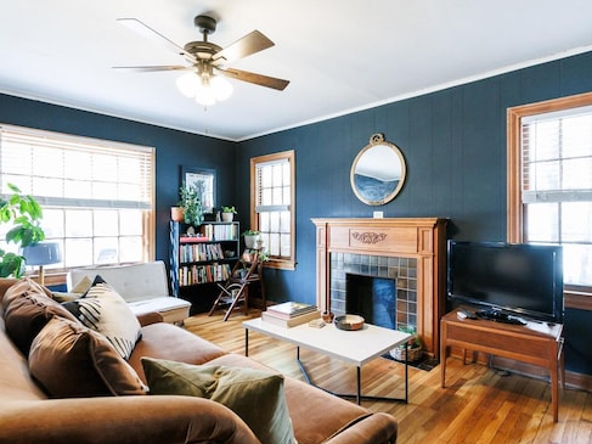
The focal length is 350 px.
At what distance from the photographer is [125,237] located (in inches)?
180

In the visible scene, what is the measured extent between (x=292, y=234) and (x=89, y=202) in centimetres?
244

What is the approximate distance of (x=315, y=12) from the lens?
7.25 ft

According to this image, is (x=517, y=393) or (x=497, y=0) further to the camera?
(x=517, y=393)

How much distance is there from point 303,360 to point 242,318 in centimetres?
166

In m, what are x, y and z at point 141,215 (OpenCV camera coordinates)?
(-1.98, -0.08, 4.72)

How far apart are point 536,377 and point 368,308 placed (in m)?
1.67

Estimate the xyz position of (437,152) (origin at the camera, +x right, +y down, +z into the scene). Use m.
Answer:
(1.39, -0.68, 3.38)

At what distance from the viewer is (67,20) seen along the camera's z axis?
238cm

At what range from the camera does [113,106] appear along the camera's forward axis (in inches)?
162

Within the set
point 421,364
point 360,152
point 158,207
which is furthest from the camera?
point 158,207

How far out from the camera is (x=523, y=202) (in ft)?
9.27

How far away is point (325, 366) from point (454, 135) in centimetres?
242

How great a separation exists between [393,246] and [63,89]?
11.9 feet

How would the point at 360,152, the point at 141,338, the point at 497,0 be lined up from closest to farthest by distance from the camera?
the point at 497,0, the point at 141,338, the point at 360,152

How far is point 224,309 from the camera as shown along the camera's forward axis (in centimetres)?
509

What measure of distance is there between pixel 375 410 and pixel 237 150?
171 inches

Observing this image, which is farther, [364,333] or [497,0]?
[364,333]

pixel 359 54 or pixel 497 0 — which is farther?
pixel 359 54

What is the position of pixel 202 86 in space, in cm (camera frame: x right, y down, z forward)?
(-59, -86, 228)

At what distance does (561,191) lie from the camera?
264cm

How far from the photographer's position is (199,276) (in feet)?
16.0

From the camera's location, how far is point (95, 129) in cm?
428
